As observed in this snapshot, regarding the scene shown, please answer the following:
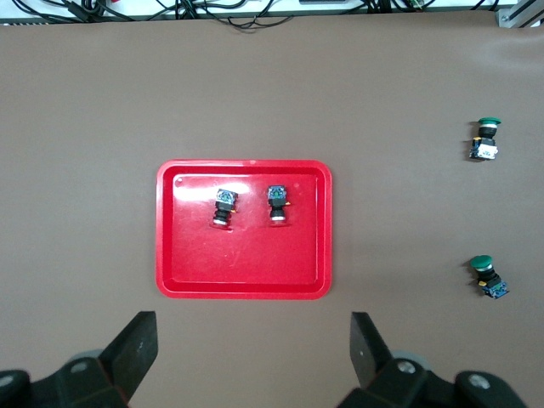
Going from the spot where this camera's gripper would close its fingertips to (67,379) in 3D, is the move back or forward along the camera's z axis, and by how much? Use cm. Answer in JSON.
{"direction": "back", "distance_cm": 6.5}

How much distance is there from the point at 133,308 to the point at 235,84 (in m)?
0.49

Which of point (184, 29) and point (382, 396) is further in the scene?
point (184, 29)

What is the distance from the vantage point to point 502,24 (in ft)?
2.17

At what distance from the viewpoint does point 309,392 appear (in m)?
0.65

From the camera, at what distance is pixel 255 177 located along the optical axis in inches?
25.80

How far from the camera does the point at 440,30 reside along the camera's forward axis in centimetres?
66.2

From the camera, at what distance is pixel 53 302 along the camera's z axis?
0.65 metres

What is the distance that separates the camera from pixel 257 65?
659 mm

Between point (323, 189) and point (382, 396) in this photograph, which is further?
point (323, 189)

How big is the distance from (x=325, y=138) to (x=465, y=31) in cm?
36.0

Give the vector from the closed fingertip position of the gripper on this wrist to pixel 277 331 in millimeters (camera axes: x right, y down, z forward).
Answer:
(16, 185, 489)

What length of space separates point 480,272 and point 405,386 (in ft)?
2.14

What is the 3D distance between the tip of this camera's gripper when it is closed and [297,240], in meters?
0.49

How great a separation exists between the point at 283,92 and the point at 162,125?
250mm

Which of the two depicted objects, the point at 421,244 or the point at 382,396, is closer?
the point at 382,396

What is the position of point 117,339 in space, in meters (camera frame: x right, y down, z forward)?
(-0.059, 0.050, 0.123)

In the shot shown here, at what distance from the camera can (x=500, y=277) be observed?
655mm

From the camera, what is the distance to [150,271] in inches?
25.73

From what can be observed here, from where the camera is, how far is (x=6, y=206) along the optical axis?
65.3 cm

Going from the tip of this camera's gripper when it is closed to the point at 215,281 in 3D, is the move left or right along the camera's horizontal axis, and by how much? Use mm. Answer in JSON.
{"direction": "left", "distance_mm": 107}

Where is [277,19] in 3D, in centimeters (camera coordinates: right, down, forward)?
(0.6, -38.1, 66.2)

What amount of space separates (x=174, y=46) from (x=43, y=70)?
26.8cm

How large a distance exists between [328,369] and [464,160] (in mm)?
500

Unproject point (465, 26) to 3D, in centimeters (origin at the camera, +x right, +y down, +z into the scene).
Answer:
(38.7, -36.7, 66.2)
